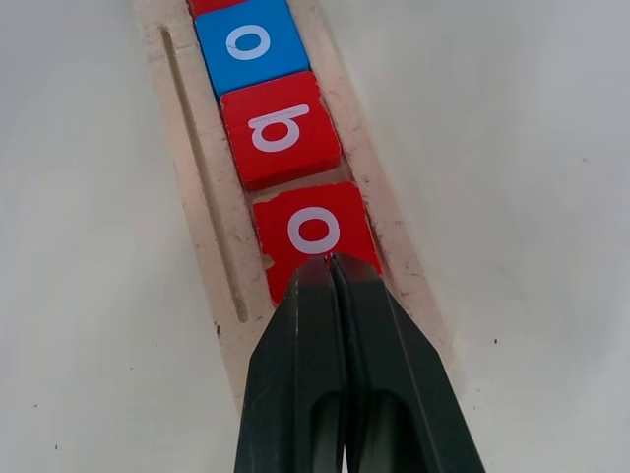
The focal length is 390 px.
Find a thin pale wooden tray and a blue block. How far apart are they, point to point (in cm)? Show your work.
Thin pale wooden tray: at (218, 206), depth ≈ 11.6 cm
Blue block: at (266, 49), depth ≈ 12.4 cm
Gap in the image plane ≈ 5.3 cm
Depth gap = 12.4 − 11.6 = 0.8 cm
Straight-line distance = √(gap in the image plane² + depth gap²) = √(5.3² + 0.8²) = 5.4 cm
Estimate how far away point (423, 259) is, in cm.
12.2
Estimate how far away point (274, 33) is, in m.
0.125
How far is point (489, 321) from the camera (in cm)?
11.7
